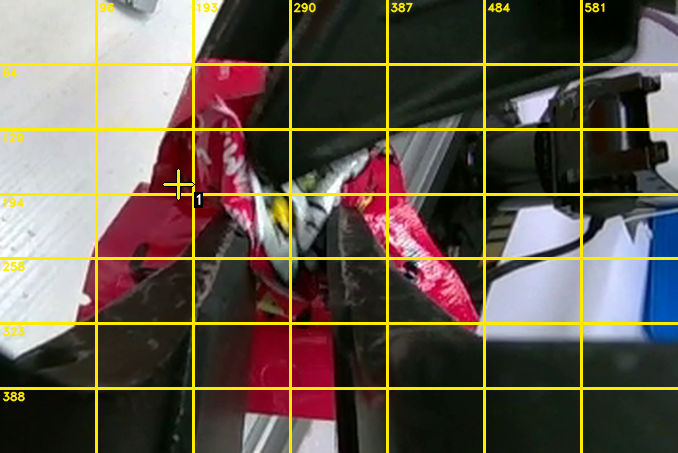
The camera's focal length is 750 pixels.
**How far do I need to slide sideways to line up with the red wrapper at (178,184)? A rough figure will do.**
left by 2 centimeters

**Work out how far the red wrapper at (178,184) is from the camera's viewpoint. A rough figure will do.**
14 centimeters

